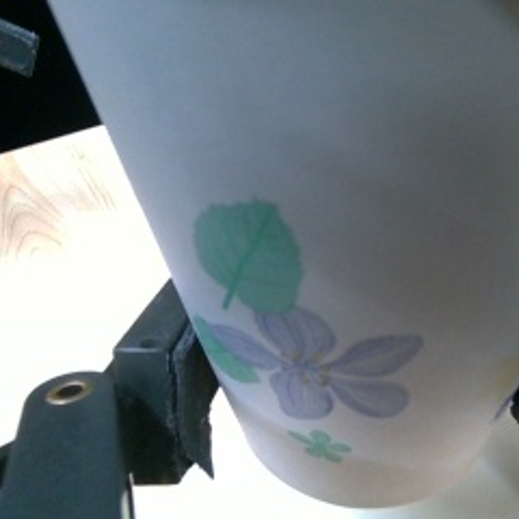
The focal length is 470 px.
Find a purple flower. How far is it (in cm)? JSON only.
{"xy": [312, 379], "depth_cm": 5.9}
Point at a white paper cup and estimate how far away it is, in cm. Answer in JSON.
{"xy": [383, 150], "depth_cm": 3.7}
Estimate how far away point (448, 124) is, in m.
0.035
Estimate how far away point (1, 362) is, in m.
0.203
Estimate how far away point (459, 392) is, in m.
0.062
